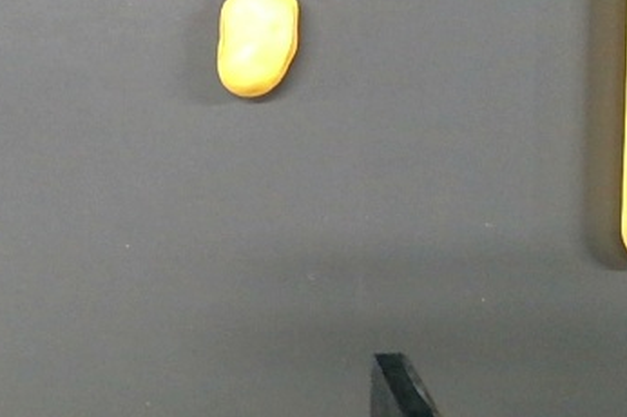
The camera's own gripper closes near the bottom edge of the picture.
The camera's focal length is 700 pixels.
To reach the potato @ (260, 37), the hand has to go right.
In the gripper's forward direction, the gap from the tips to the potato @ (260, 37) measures 38.0 centimetres.
